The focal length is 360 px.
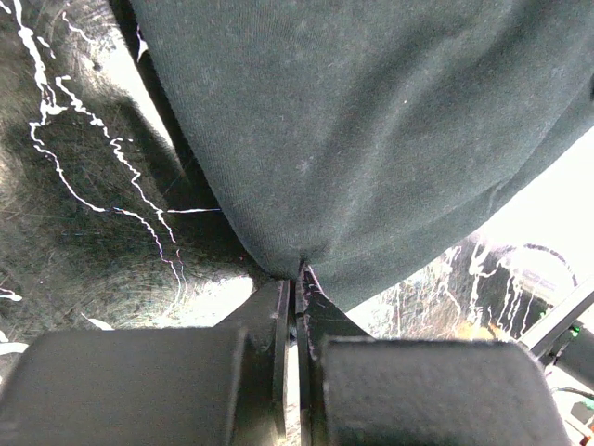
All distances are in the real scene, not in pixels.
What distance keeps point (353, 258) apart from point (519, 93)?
110 millimetres

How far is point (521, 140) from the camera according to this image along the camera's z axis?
0.589 feet

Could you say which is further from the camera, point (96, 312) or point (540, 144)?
point (540, 144)

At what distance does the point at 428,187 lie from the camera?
0.16 metres

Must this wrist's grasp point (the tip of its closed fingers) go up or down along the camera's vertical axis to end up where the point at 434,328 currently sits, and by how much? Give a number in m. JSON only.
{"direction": "down", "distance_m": 0.055}

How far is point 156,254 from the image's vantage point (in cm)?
11.9

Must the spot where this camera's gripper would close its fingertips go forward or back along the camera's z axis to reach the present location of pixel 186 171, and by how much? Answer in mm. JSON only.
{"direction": "back", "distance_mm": 36}

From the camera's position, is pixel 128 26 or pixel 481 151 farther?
pixel 481 151

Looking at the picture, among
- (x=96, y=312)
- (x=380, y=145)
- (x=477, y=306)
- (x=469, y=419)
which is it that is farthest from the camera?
(x=477, y=306)

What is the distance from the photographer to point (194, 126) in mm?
104

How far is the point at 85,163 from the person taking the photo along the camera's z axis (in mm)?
97

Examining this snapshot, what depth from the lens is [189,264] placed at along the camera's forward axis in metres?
0.13

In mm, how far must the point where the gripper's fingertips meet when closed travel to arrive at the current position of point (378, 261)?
47

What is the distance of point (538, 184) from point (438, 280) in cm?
10.3

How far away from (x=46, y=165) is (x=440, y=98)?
143 mm

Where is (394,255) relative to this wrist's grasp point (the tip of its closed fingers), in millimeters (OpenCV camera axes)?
(49, -5, 28)

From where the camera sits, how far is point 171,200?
0.375ft

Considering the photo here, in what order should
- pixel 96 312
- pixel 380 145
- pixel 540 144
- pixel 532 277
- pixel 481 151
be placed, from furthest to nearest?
pixel 532 277
pixel 540 144
pixel 481 151
pixel 380 145
pixel 96 312

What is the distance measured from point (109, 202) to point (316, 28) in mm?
82

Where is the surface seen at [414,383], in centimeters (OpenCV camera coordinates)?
(1.0, 1.3, 3.1)

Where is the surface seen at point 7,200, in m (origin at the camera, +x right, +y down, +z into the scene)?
(-0.074, -0.007, 0.091)

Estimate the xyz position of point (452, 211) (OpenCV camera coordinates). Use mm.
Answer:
(79, -8, 186)

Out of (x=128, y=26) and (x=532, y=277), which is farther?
(x=532, y=277)

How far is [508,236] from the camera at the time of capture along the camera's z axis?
26.1 cm

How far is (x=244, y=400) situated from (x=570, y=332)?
556 mm

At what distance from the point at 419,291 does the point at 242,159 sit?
157 millimetres

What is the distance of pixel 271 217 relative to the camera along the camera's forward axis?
12.9cm
